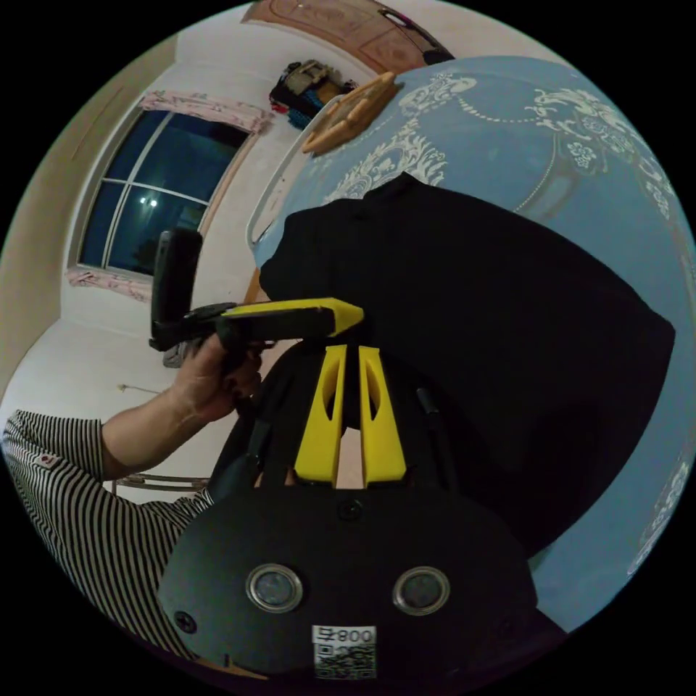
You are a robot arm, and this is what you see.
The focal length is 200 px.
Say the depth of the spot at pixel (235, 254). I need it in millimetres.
About 3372 millimeters
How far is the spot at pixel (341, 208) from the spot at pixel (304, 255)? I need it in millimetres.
About 157 millimeters
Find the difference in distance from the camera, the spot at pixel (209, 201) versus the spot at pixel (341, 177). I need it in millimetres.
About 2095 millimeters
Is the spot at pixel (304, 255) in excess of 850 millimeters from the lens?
No
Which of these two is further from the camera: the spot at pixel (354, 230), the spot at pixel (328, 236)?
The spot at pixel (328, 236)
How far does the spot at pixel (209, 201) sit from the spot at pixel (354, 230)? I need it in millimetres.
About 4440 millimeters
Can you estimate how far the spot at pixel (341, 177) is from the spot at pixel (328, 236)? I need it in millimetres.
About 366 millimeters
